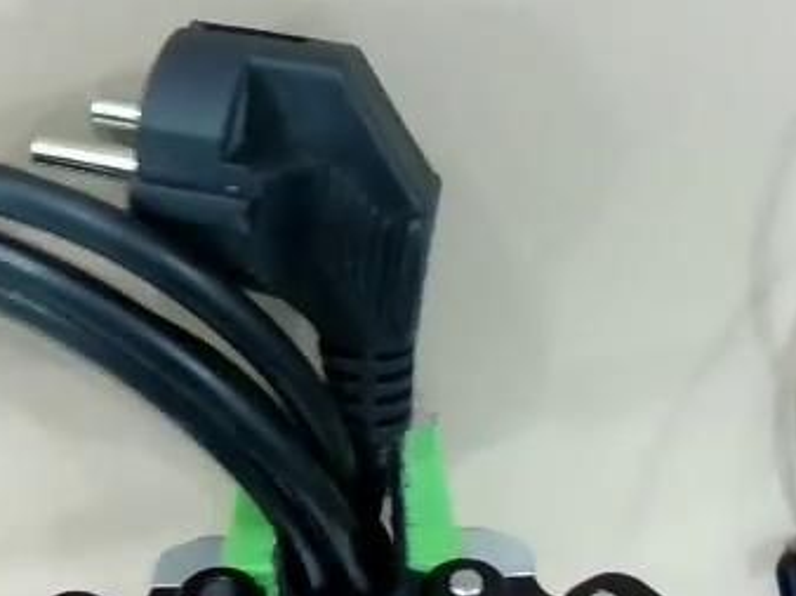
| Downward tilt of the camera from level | 66° |
